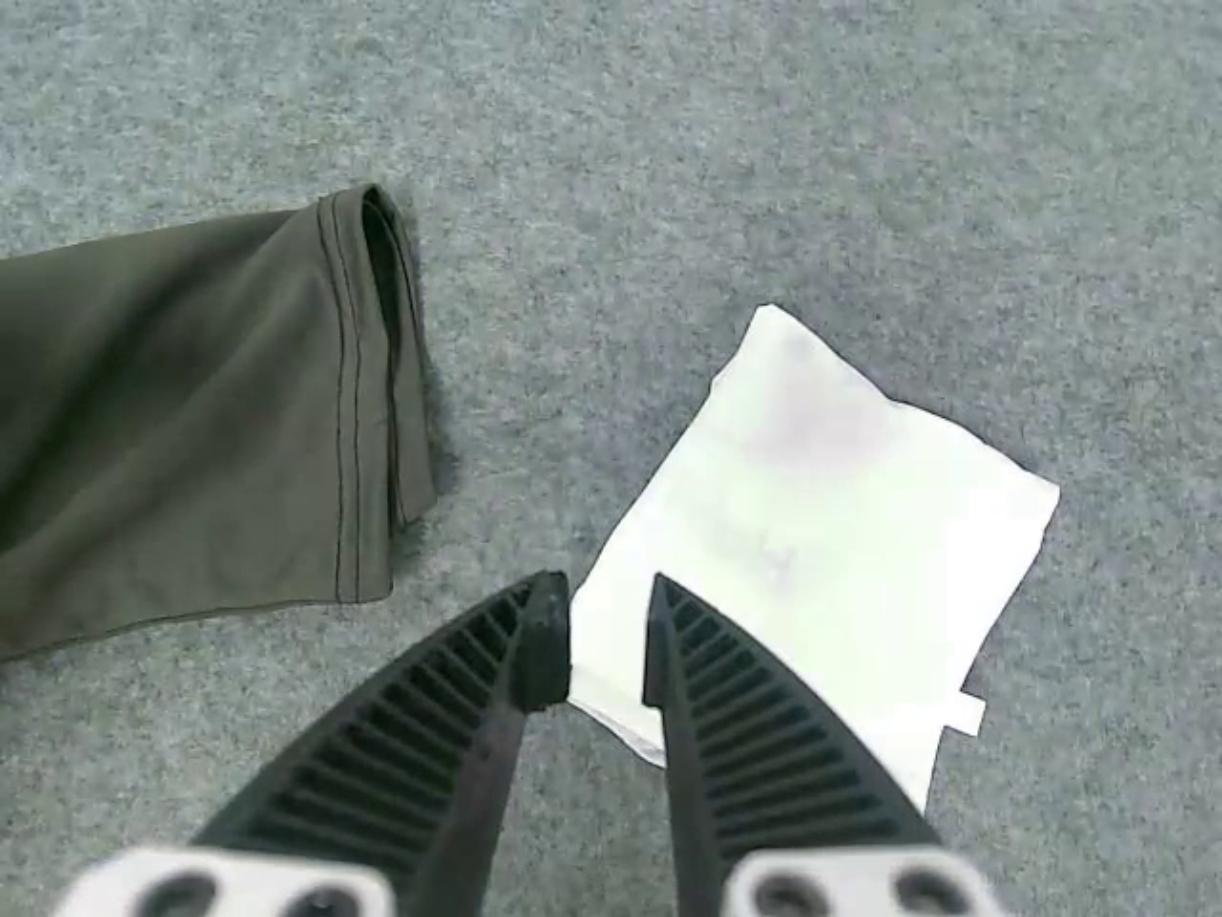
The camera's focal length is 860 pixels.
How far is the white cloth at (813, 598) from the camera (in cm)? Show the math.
Real size ≈ 14.9 cm
Edges: (646, 491), (982, 707)
Apparent size = √((982 - 646)² + (707 - 491)²) = 399 px
Depth = focal length × real size / apparent size = 860 × 14.9 / 399 = 32.1 cm
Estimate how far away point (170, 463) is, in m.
0.30
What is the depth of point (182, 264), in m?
0.32
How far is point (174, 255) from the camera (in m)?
0.32
